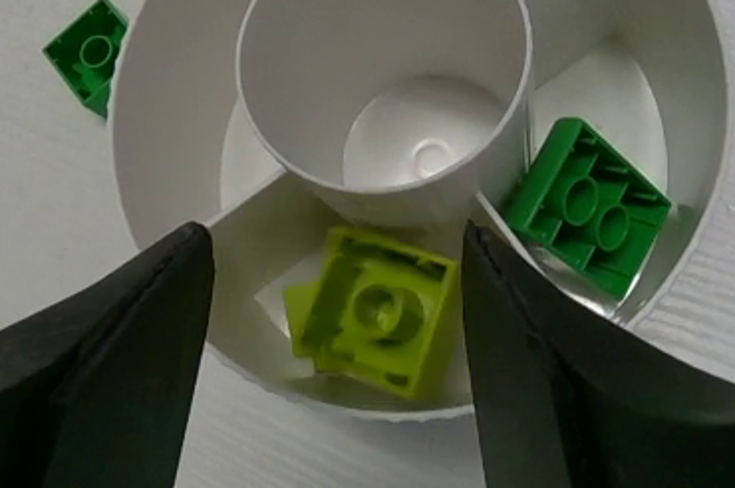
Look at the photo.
If I exchange the positions of the central cup at pixel (388,48) and the dark green brick at pixel (587,203), which way does the dark green brick at pixel (587,203) travel in this photo, right or left?
left
If a divider were set up midway between the central cup at pixel (388,48) and the dark green brick at pixel (587,203), which compartment would the central cup at pixel (388,48) end up in, from the camera's view: left or right?
left
If you pan a magnifier upward starting at the photo's bottom edge, which of the central cup at pixel (388,48) or the dark green brick at pixel (587,203) does it pass over first?
the dark green brick
